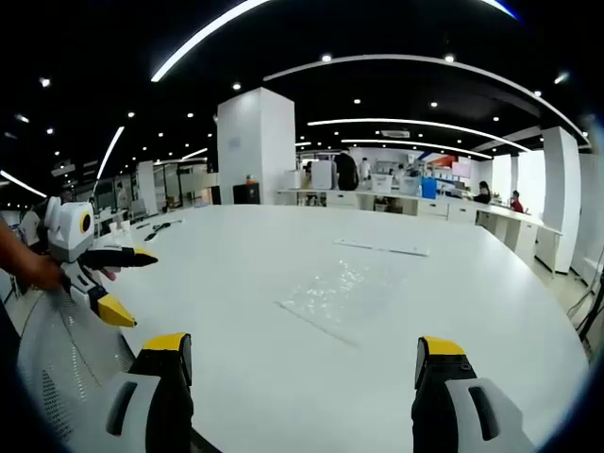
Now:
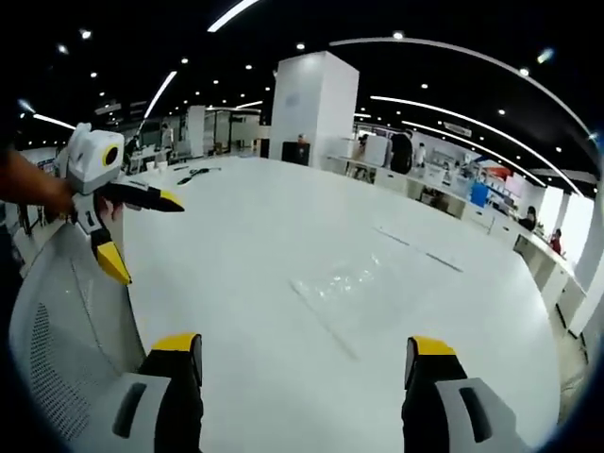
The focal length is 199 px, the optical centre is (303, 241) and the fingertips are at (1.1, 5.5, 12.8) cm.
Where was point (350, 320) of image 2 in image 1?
[341, 319]
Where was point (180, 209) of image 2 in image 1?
[155, 260]
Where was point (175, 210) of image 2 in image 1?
[150, 263]
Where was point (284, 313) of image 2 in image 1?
[279, 327]
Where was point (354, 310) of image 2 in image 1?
[342, 310]
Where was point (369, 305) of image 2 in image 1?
[353, 303]
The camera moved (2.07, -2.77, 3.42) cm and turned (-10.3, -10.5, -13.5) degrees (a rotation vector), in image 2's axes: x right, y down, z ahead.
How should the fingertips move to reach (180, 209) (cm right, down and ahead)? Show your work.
Same point in image 1: (155, 260)
Lens distortion: too large to triangulate
Estimated depth ≈ 26.1 cm
Right of the camera ≈ -18.9 cm
Down from the camera ≈ -4.9 cm
From the fingertips = (right, down, depth) - fingertips = (-18.9, -4.9, 26.1) - (1.1, 5.5, 12.8) = (-20.0, -10.4, 13.3) cm
Between the fingers? no
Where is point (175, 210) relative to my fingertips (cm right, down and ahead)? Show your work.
Same point in image 1: (150, 263)
Lens distortion: too large to triangulate
Estimated depth ≈ 25.4 cm
Right of the camera ≈ -19.5 cm
Down from the camera ≈ -4.7 cm
From the fingertips = (right, down, depth) - fingertips = (-19.5, -4.7, 25.4) - (1.1, 5.5, 12.8) = (-20.6, -10.2, 12.6) cm
Between the fingers? no
